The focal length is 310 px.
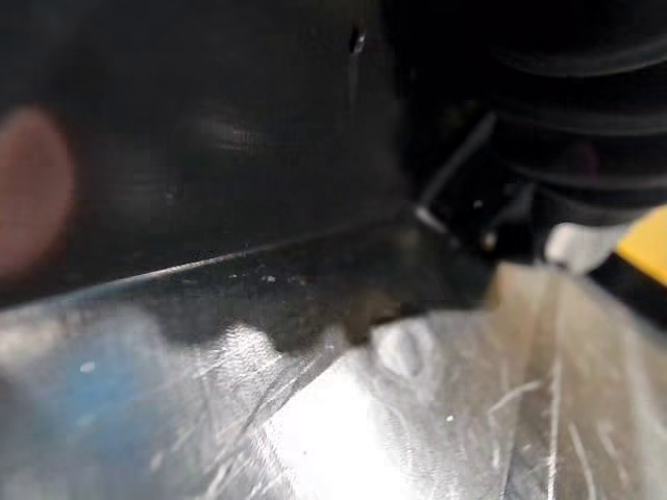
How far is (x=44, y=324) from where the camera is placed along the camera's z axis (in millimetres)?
75

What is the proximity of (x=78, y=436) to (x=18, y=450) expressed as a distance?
0.046ft

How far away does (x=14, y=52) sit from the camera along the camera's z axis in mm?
64

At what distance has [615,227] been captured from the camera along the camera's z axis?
104mm

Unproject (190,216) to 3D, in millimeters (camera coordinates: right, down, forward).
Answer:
(-43, -12, 89)

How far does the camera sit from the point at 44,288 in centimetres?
7.6

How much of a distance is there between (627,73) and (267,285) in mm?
123

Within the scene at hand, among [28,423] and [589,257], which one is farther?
[589,257]

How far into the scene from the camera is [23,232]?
0.289 ft

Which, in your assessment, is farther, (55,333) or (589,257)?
(589,257)

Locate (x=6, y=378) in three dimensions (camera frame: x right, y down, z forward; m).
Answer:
(-0.070, 0.025, 0.065)

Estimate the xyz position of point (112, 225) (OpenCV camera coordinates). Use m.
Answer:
(-0.057, -0.008, 0.079)

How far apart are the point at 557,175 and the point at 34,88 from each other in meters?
0.140

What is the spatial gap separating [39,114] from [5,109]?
0.060 ft

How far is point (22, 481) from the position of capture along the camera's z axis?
6.8 centimetres

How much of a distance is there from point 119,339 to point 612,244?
15.7 centimetres

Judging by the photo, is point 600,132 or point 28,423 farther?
point 600,132

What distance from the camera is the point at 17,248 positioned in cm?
10.2

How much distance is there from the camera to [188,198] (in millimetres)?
87

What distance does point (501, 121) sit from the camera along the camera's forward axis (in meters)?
0.099
